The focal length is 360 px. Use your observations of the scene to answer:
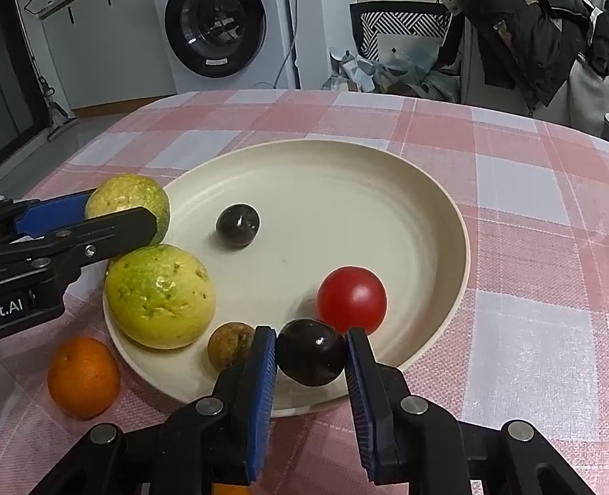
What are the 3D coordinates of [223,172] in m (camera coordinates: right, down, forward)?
(-0.056, -0.052, 0.236)

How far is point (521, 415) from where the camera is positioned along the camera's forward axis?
0.373 ft

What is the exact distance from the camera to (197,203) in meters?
0.227

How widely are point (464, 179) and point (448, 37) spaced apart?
1.242 meters

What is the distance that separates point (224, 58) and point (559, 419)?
4.856 feet

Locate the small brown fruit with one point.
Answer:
[231,345]

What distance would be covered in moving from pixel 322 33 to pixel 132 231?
1258 mm

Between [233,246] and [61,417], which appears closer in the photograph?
[61,417]

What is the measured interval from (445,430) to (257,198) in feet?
0.614

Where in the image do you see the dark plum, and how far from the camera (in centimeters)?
(311,352), 11.0 centimeters

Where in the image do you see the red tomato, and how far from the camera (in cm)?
[351, 298], 13.8 cm

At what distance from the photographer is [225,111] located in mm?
372

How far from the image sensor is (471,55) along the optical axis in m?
0.829

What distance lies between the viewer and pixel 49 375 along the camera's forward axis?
0.122 meters

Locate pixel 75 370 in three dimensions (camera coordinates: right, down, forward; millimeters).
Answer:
(-99, 53, 123)

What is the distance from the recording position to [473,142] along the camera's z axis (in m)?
0.265

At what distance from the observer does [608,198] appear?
0.649ft

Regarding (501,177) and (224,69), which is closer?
(501,177)

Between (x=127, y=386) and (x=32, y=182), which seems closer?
(x=127, y=386)

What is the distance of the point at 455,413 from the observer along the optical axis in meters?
0.121

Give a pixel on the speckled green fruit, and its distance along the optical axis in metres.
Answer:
(159, 296), 0.131 metres

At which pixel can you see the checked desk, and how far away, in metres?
[581,316], 0.139 metres
